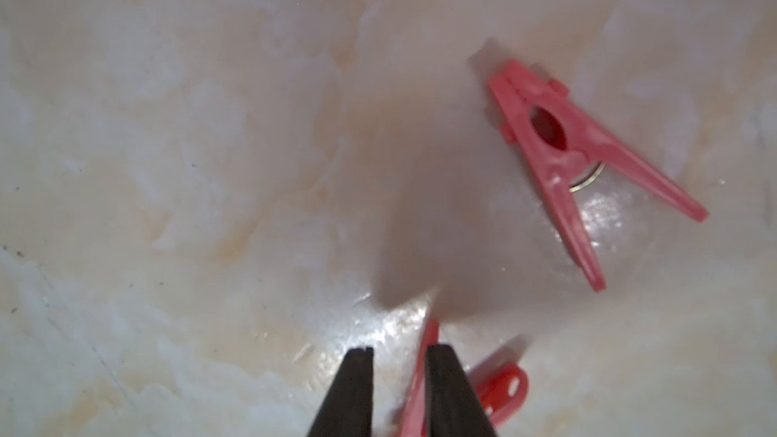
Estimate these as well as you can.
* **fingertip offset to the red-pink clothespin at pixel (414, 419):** 0.00 meters to the right, 0.02 meters down and 0.00 meters forward
